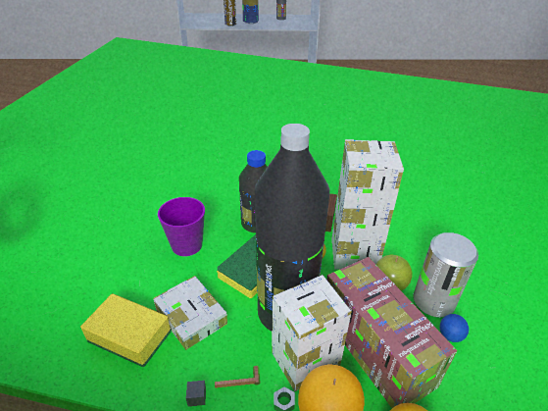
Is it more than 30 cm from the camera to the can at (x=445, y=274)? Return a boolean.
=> True
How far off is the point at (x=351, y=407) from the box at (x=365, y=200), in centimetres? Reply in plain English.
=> Close to 27.6 cm.
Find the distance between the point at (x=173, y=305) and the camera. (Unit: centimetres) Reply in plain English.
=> Its depth is about 63.3 cm.
